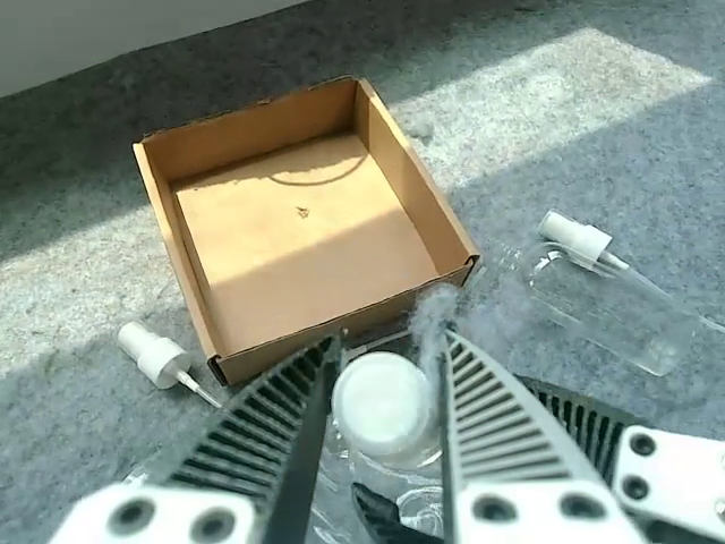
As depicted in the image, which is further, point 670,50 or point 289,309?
point 670,50

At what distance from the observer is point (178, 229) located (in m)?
0.319

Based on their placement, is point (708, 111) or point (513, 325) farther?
point (708, 111)

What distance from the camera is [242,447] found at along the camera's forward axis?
0.307ft

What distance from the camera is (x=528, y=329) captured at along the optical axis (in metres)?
0.307

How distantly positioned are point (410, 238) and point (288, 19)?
0.240m

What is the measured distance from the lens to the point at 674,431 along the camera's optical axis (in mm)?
281

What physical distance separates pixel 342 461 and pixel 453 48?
13.45 inches

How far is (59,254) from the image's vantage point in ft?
1.038

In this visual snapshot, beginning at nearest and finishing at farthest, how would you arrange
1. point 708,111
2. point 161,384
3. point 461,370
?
point 461,370
point 161,384
point 708,111

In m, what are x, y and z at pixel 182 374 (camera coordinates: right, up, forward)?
(-0.094, -0.055, 0.270)

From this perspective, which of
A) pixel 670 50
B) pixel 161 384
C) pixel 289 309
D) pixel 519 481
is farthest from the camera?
pixel 670 50

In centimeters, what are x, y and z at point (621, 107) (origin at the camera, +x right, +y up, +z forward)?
(20.5, 12.9, 40.6)

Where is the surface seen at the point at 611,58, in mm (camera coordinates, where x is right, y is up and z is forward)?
(211, 180, 436)

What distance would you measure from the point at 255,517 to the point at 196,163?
12.03 inches

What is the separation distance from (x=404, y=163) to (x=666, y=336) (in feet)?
0.621

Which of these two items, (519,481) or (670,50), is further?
(670,50)

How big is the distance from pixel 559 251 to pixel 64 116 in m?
0.361

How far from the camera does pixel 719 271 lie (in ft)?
1.097

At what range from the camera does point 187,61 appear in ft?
1.332

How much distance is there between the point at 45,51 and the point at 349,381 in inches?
14.98

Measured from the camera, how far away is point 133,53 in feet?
1.329

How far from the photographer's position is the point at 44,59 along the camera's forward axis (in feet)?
1.228
